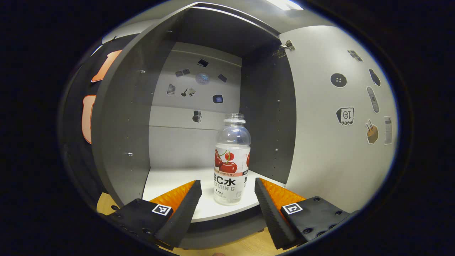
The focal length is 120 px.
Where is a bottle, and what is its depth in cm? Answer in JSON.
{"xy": [233, 136], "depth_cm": 18.7}
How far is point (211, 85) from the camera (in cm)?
45.4
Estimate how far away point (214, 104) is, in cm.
46.1
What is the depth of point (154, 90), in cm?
31.7
